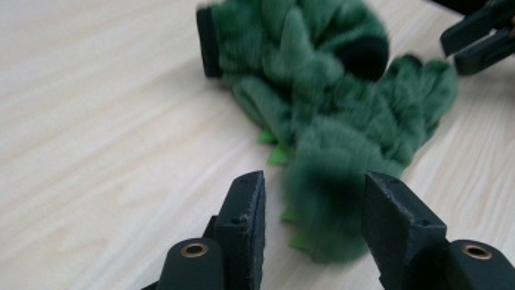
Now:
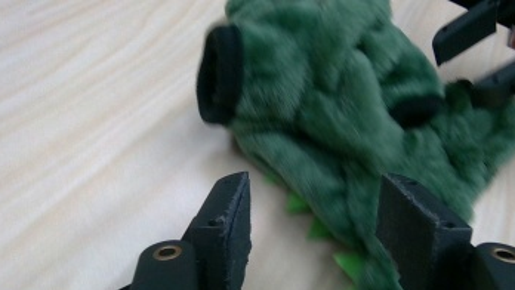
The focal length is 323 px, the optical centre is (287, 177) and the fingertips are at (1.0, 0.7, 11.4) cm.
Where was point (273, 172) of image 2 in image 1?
[253, 110]
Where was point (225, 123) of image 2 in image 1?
[218, 76]
